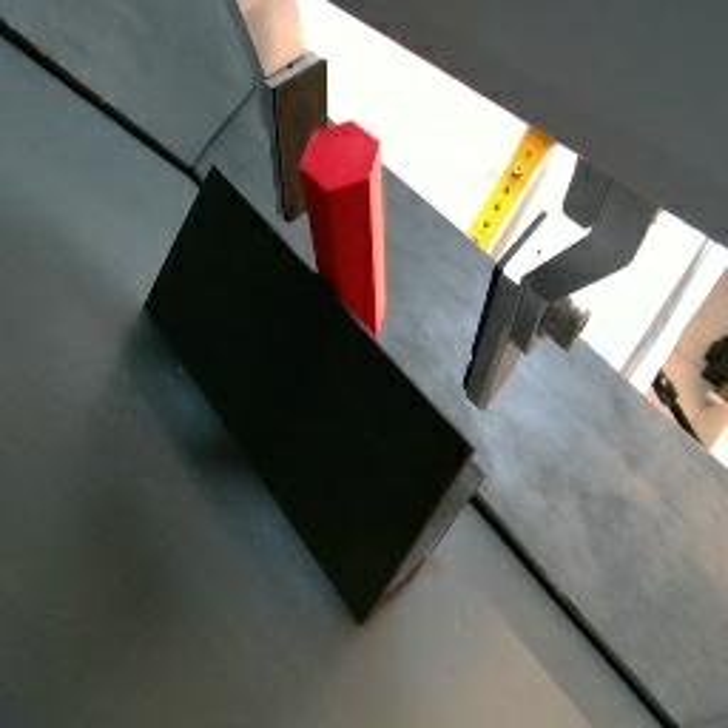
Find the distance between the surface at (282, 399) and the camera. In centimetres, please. ~14.1 cm.
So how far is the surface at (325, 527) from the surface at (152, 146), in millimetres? ~411 mm.
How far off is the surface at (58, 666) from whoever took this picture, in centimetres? ~6.2 cm.
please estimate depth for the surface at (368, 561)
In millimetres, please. ~125 mm.
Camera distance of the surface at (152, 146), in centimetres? ~43.5 cm.
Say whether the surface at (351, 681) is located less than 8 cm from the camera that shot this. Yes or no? No.
